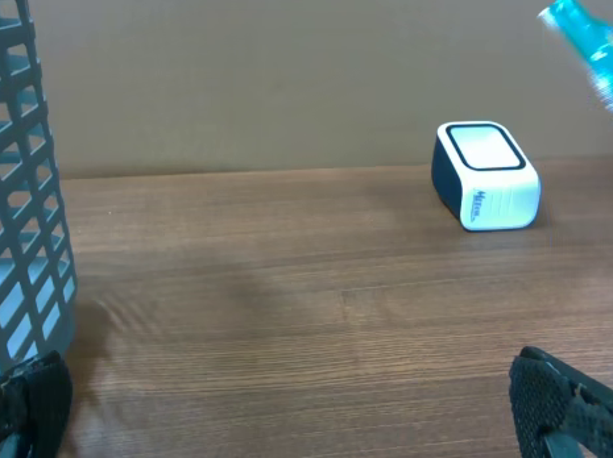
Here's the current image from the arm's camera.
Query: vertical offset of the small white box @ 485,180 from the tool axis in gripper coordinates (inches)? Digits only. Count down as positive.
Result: 3.4
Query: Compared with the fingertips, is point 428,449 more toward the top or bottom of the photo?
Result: Bottom.
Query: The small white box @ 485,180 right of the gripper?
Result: Yep.
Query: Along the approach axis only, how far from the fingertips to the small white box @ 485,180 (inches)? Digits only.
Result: 13.9
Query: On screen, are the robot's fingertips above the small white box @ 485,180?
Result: Nope.
